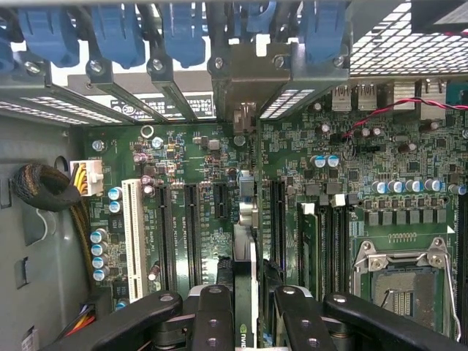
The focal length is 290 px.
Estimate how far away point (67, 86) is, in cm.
10.4
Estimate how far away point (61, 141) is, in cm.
18.7
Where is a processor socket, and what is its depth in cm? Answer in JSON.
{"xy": [402, 274], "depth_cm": 21.6}
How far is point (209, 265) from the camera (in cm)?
21.0
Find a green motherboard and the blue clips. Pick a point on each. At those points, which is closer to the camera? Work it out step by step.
Green motherboard: pixel (351, 183), depth ≈ 21.1 cm
Blue clips: pixel (183, 33), depth ≈ 8.2 cm
Compare the depths: 8.2 < 21.1
Closer to the camera: blue clips
